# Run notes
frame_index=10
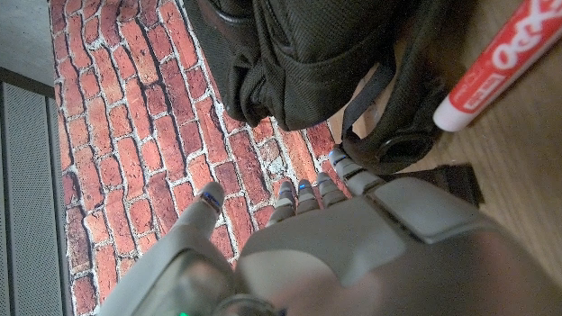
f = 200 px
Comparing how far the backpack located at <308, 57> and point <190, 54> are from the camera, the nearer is the backpack located at <308, 57>.
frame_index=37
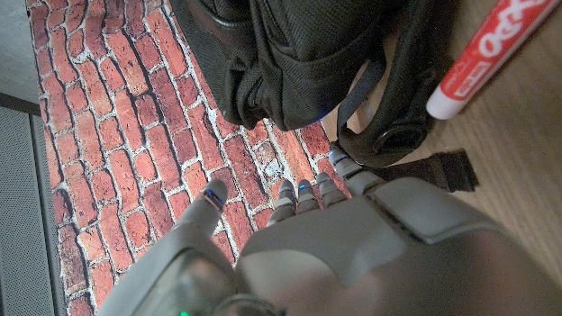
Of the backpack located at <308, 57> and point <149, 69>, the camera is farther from point <149, 69>.
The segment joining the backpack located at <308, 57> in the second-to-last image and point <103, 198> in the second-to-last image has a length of 0.745 metres.
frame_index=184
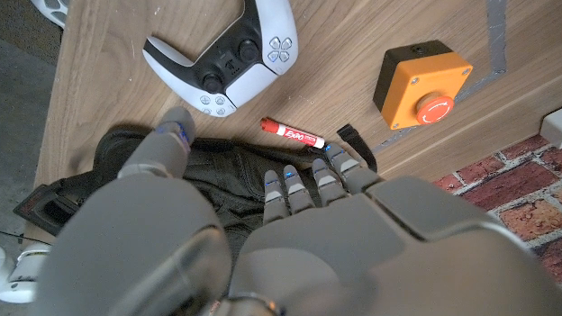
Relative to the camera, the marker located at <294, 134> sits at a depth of 0.334 metres.
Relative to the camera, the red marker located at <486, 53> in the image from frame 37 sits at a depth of 0.096 metres.
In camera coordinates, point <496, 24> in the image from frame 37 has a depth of 0.087 metres.
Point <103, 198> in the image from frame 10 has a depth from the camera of 0.586 metres.
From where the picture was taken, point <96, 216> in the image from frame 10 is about 0.577 metres away.
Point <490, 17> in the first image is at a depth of 0.100 metres.
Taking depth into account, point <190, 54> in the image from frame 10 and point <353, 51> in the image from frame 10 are 0.623 metres apart.
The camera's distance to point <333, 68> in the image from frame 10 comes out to 0.111 metres.
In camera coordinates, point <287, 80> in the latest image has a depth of 0.280 metres.
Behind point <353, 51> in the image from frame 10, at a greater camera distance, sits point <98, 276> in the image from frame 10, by 0.440 metres.
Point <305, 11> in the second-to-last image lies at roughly 0.091 metres from the camera.
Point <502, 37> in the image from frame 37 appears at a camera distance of 0.089 metres.
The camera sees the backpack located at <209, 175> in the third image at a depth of 0.267 metres.
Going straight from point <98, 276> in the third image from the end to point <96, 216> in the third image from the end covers 0.154 metres.
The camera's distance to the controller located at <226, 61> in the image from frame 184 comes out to 0.205 metres.
